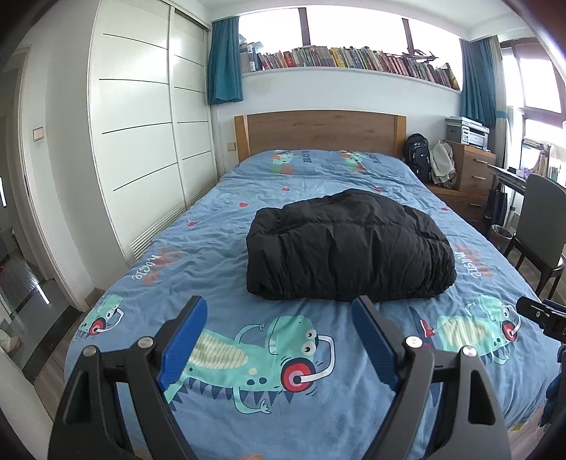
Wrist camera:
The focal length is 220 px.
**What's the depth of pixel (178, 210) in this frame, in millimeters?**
Approx. 1416 mm

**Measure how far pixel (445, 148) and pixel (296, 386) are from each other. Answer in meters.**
Approx. 2.120 m

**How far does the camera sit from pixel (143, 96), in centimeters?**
Approx. 86.9 cm

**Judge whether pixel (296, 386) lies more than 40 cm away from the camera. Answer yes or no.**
No

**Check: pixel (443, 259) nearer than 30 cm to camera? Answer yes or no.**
No

